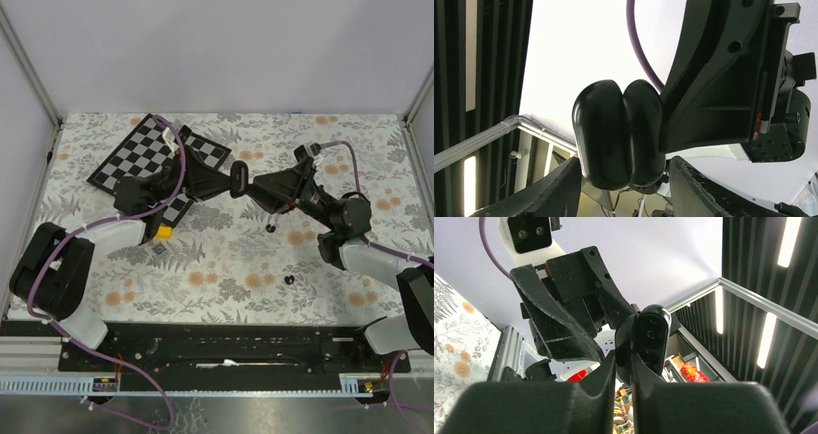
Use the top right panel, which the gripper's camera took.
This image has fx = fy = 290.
1. Let me know the depth of pixel (436, 212). Measure in feet. Round it. Number only.
8
2. Okay, pixel (593, 165) versus pixel (447, 123): which one's closer to the camera?
pixel (593, 165)
3. Using depth, how far is pixel (436, 212) from the rounded case at (621, 133) (feet)? Round it. Number only.
9
4. The rounded case at (621, 133) is less than 1 ft from camera, true? Yes or no?
yes
5. Which is nearer in depth, pixel (477, 64) or pixel (765, 174)?
pixel (765, 174)
6. depth of pixel (793, 38)
Measure in feet. Round it. Number only.
2
